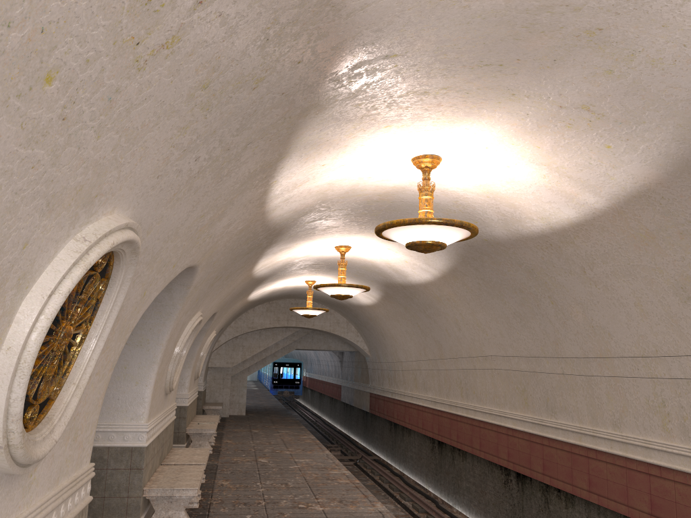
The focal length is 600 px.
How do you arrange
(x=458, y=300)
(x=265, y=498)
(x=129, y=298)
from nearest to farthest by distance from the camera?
(x=129, y=298), (x=265, y=498), (x=458, y=300)

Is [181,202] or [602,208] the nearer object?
[181,202]

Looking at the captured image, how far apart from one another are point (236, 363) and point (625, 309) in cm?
1541

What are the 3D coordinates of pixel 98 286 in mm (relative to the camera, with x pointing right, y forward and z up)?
(-1239, 2999, -140)

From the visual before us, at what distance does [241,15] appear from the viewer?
2275 mm

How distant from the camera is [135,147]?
2.42 meters

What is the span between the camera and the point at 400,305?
1385cm

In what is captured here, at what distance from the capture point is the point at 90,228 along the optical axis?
249 centimetres

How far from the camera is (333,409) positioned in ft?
94.6

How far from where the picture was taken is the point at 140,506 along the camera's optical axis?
6.68m

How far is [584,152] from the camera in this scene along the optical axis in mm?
5146

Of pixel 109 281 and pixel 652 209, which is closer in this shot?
pixel 109 281

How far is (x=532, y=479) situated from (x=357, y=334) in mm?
11004

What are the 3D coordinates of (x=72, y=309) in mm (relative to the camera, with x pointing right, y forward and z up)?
(-1252, 2744, -231)

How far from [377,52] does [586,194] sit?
3148 millimetres

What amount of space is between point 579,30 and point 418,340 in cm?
1130

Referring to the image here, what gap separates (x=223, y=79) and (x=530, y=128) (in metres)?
3.18

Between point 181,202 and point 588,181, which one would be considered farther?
point 588,181

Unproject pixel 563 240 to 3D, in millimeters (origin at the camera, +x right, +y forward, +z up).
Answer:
(2465, 6756, 210)

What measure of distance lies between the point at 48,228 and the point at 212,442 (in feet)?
41.4

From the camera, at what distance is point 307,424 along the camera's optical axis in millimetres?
29820

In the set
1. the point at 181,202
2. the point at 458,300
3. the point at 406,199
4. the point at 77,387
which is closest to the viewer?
the point at 77,387

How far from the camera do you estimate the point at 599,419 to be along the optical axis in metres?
7.64
